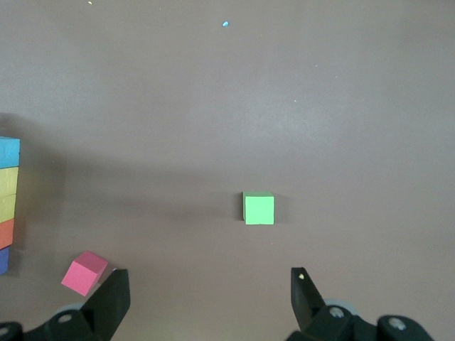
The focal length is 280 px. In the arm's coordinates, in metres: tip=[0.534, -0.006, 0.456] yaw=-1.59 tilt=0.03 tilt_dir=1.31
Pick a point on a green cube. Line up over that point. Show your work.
Green cube: pixel (258, 202)
Spot straight below the gripper: (227, 175)
Offset right in the image ≈ 0.064 m
Offset up in the image ≈ -0.050 m
Image right, in the arm's axes = (cos(yaw), sin(yaw)) = (cos(-1.59), sin(-1.59)) = (-0.019, -1.000)
Image up, in the arm's axes = (-sin(yaw), cos(yaw)) = (1.000, -0.019)
Move = offset right * image right + offset up * image up = 0.064 * (-0.019, -1.000) + (-0.050) * (1.000, -0.019) = (-0.051, -0.063) m
New position = tip + move = (0.534, -0.006) + (-0.051, -0.063) = (0.483, -0.069) m
Length of the move = sqrt((-0.051)^2 + (-0.063)^2) = 0.081 m
Lined up to begin with (within 0.02 m)? 0.081 >= 0.02, so no
